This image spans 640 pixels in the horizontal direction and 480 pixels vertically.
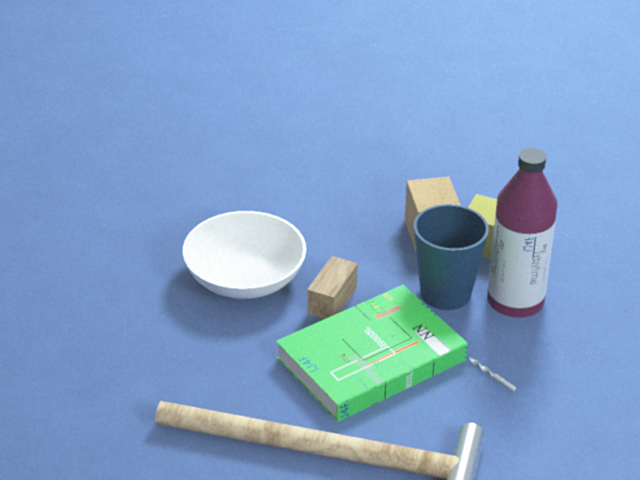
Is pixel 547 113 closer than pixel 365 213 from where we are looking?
No

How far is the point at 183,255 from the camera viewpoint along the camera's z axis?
187.9cm

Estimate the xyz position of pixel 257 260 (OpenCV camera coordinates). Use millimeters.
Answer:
(-75, 25, 1866)

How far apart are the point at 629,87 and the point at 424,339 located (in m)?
0.641

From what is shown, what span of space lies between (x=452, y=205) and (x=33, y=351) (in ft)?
1.656

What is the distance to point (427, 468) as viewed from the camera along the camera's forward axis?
5.205ft

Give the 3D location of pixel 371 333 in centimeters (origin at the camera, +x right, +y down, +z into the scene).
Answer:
(5.7, 10.4, 173.4)

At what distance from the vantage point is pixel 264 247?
1.875 m

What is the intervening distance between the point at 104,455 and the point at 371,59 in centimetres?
83.4

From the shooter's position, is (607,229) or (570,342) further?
(607,229)

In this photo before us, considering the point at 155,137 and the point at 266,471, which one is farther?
the point at 155,137

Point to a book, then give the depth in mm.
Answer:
(371, 352), 1710 mm

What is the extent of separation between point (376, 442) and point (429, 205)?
1.200 feet

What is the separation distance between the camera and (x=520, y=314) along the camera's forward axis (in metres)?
1.794

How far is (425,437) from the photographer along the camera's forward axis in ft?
5.398

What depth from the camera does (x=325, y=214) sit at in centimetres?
194.5

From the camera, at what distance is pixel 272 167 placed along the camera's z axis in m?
2.022

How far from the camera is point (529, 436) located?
164.8 centimetres
